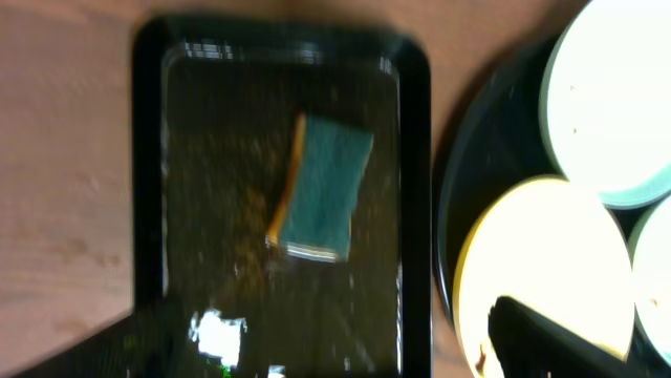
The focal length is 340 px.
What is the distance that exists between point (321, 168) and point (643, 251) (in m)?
0.317

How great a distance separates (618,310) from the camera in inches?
11.75

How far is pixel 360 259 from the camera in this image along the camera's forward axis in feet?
0.862

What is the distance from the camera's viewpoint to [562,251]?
294mm

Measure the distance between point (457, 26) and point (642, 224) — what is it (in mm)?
251

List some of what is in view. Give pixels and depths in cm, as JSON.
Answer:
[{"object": "green-yellow sponge", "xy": [327, 189], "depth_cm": 22.9}]

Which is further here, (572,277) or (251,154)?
(572,277)

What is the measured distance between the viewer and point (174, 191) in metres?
0.233

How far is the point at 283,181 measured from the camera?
249mm

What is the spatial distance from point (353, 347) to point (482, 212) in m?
0.151

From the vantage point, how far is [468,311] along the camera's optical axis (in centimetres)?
26.1

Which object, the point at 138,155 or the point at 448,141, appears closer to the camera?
the point at 138,155

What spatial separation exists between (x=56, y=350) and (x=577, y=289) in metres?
0.401

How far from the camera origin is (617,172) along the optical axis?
0.306m

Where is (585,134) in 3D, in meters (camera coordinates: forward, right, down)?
(0.297, 0.217, -0.048)

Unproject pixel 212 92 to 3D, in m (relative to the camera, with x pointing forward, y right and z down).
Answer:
(0.238, -0.088, -0.068)

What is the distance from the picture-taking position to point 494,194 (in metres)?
0.288
